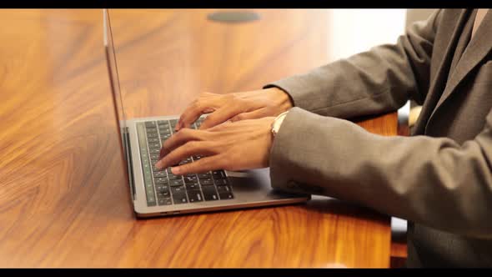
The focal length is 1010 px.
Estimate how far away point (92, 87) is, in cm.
166.2
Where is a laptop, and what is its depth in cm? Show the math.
Position in the image: (169, 184)
Endpoints: (106, 62), (298, 203)
Size in the image = √((298 - 106)² + (203 - 62)²) = 238 px
Real size ≈ 30.2 cm
Distance from the camera = focal length × real size / size in the image = 1010 × 30.2 / 238 = 128.2 cm
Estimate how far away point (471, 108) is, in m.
1.31
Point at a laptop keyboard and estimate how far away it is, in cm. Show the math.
Position in the image: (171, 182)
Endpoints: (137, 131), (215, 200)
Size in the image = √((215 - 137)² + (200 - 131)²) = 104 px
Real size ≈ 13.3 cm
Distance from the camera = focal length × real size / size in the image = 1010 × 13.3 / 104 = 129.2 cm
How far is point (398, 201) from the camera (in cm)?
119.0
